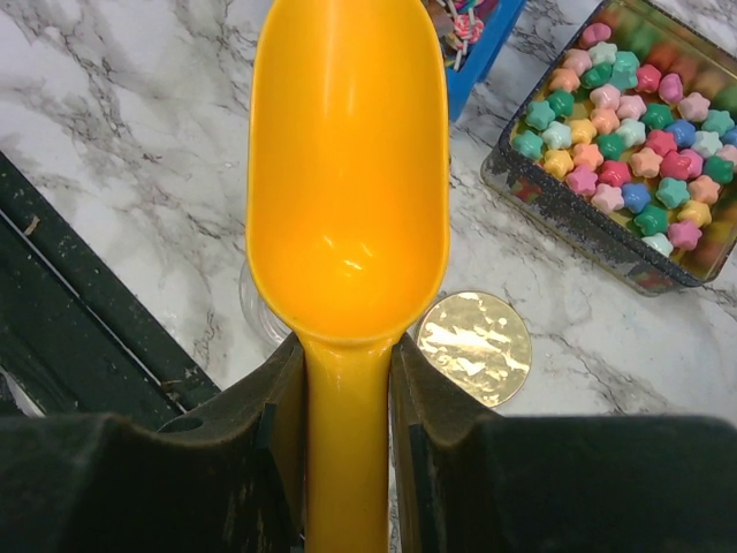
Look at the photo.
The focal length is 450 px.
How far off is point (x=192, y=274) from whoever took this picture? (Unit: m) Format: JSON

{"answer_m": 0.325}

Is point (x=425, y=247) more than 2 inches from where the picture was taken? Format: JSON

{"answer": true}

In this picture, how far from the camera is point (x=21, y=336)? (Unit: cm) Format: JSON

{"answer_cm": 30.8}

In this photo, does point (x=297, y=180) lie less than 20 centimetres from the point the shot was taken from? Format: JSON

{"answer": true}

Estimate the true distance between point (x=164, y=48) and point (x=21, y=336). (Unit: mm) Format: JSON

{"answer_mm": 243}

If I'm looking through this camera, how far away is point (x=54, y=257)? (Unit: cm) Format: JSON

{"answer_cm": 32.4}

